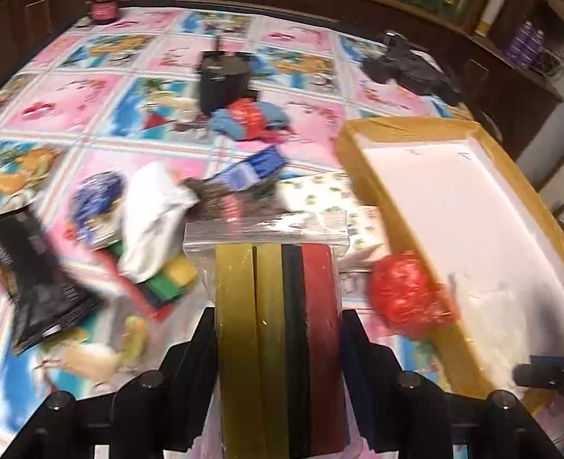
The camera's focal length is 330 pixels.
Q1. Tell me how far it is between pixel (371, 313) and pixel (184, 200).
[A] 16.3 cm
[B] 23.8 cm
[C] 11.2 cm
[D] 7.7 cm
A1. [A] 16.3 cm

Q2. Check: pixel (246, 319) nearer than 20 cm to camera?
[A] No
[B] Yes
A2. [B] Yes

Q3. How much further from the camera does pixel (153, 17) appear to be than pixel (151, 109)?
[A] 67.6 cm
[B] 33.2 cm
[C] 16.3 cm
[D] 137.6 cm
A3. [C] 16.3 cm

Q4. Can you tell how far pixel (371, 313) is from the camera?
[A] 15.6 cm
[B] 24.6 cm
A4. [B] 24.6 cm

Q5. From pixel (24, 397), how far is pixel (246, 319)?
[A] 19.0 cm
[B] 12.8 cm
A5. [A] 19.0 cm

